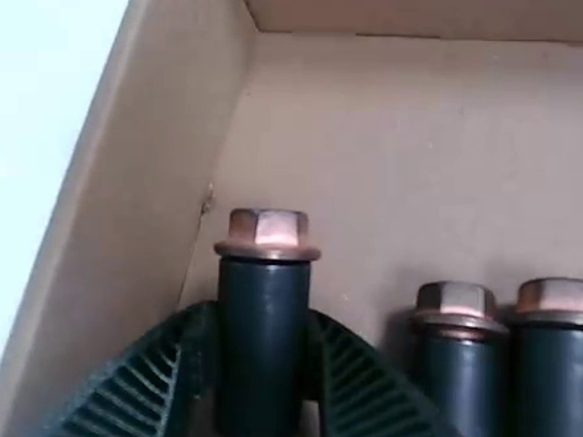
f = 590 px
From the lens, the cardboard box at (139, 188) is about 156 mm away.
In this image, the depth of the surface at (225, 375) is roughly 131 mm.
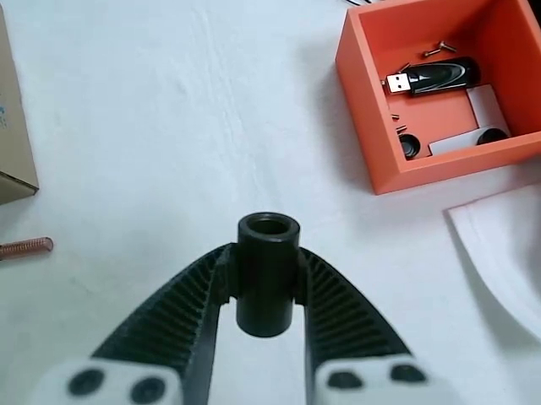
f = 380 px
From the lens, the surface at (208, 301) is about 105 mm away.
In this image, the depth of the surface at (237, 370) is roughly 220 mm.
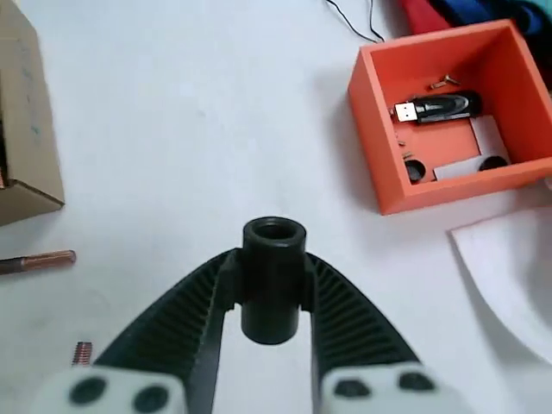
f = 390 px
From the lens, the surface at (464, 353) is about 237 mm away.
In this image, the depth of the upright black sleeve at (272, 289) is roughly 131 mm.
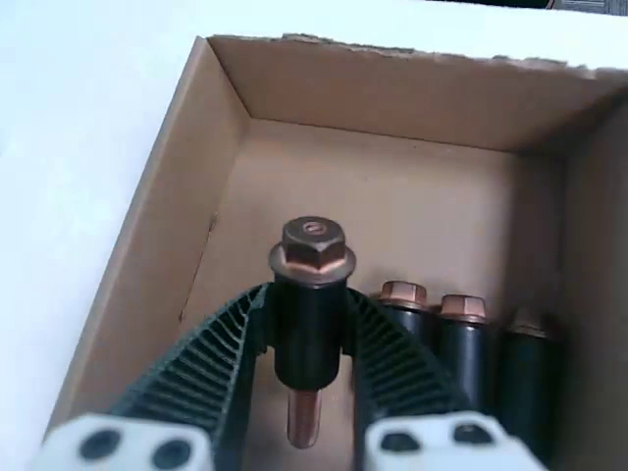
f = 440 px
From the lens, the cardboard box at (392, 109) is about 179 mm away.
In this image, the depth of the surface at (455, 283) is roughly 172 mm.
